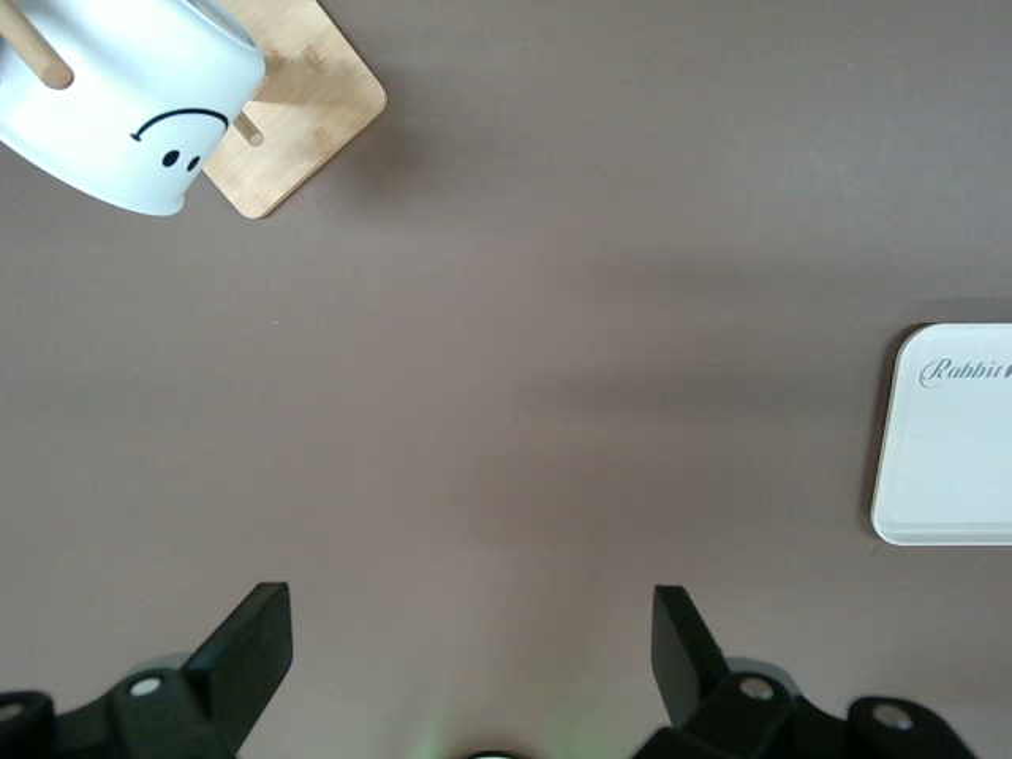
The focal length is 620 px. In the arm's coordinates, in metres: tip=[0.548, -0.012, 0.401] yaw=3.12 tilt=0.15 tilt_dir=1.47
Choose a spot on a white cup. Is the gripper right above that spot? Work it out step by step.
White cup: at (166, 70)
Where the gripper would land: (504, 349)
Error right in the picture ≈ -0.126 m
Error up in the picture ≈ 0.168 m
Picture right, in the arm's axes = (cos(yaw), sin(yaw)) = (cos(3.12), sin(3.12)) = (-1.000, 0.022)
Picture up, in the arm's axes = (-sin(yaw), cos(yaw)) = (-0.022, -1.000)
Move = error right × picture right + error up × picture up = -0.126 × (-1.000, 0.022) + 0.168 × (-0.022, -1.000) = (0.122, -0.171) m
New position = tip + move = (0.548, -0.012) + (0.122, -0.171) = (0.670, -0.183) m
Length of the move = √(0.122² + (-0.171)²) = 0.210 m
Lined up (within 0.02 m)? 0.210 ≥ 0.02, so no
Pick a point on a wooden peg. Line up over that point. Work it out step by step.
Wooden peg: at (54, 64)
Where the gripper would land: (504, 349)
Error right in the picture ≈ -0.134 m
Error up in the picture ≈ 0.157 m
Picture right, in the arm's axes = (cos(yaw), sin(yaw)) = (cos(3.12), sin(3.12)) = (-1.000, 0.022)
Picture up, in the arm's axes = (-sin(yaw), cos(yaw)) = (-0.022, -1.000)
Move = error right × picture right + error up × picture up = -0.134 × (-1.000, 0.022) + 0.157 × (-0.022, -1.000) = (0.131, -0.160) m
New position = tip + move = (0.548, -0.012) + (0.131, -0.160) = (0.679, -0.172) m
Length of the move = √(0.131² + (-0.160)²) = 0.207 m
Already lined up (within 0.02 m)? 0.207 ≥ 0.02, so no
